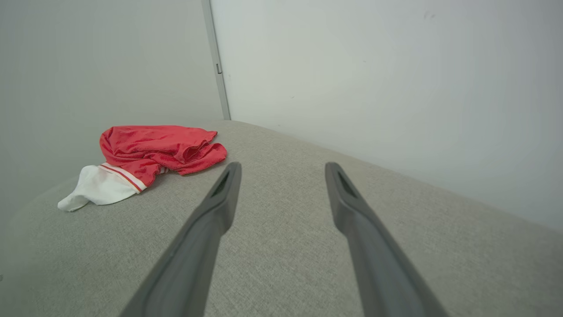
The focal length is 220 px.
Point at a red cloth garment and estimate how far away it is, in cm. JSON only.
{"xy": [145, 150], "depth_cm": 37.1}
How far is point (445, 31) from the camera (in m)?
0.370
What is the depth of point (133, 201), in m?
0.324
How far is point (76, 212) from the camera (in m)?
0.313
